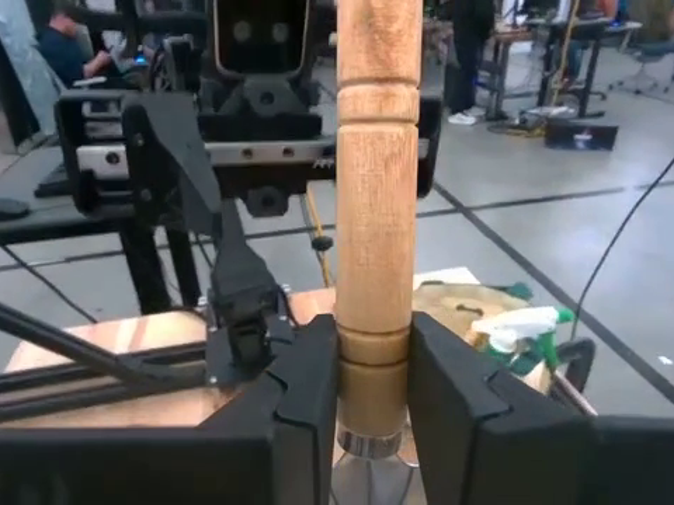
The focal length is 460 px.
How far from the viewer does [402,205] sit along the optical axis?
3.57 inches

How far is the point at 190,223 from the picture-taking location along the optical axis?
170mm

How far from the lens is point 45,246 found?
9.231 ft

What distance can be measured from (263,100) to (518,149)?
435.0 cm

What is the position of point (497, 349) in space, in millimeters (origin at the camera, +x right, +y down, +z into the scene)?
(158, 96, 450)

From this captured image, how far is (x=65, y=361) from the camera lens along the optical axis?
63.4 centimetres

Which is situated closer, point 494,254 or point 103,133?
point 103,133

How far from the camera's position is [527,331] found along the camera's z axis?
1.508 ft

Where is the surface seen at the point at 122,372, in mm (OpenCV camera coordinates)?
(-274, 153, 570)

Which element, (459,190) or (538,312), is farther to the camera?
(459,190)

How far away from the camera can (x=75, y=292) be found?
2349 mm

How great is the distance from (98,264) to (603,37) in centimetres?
471.4

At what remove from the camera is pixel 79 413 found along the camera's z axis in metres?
0.573

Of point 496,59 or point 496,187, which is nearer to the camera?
point 496,187

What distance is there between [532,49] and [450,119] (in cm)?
125.2

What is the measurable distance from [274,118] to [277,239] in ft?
8.563

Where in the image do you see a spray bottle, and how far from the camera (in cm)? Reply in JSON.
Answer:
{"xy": [518, 330], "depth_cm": 46.0}

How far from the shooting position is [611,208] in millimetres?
3042
